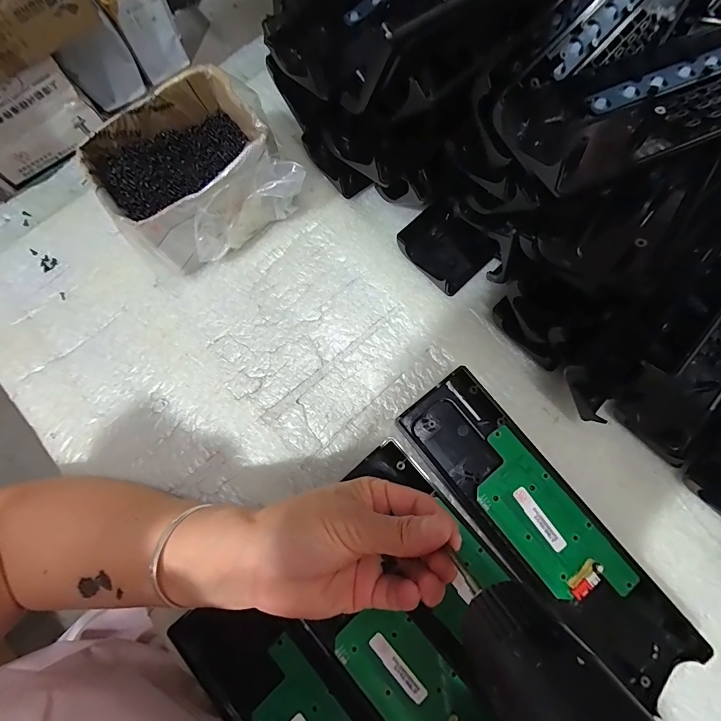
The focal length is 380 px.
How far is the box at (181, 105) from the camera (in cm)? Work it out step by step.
Edges: (98, 200), (258, 96)
Real span ≈ 15.5 cm
Span in pixels = √((258 − 98)² + (200 − 96)²) = 191 px
Distance = focal length × real span ÷ span in pixels = 380 × 15.5 ÷ 191 = 30.8 cm
